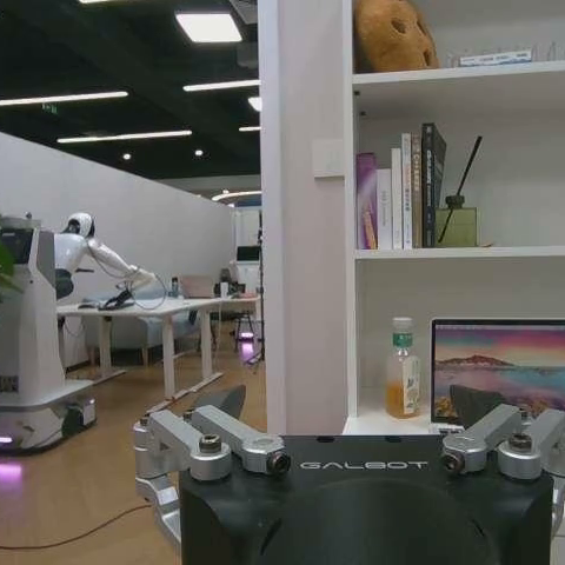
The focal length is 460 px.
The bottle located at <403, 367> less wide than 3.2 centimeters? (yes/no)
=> No.
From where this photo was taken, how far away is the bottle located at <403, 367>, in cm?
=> 92.9 centimeters or so.
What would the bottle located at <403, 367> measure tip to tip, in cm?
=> 20.0 centimeters.
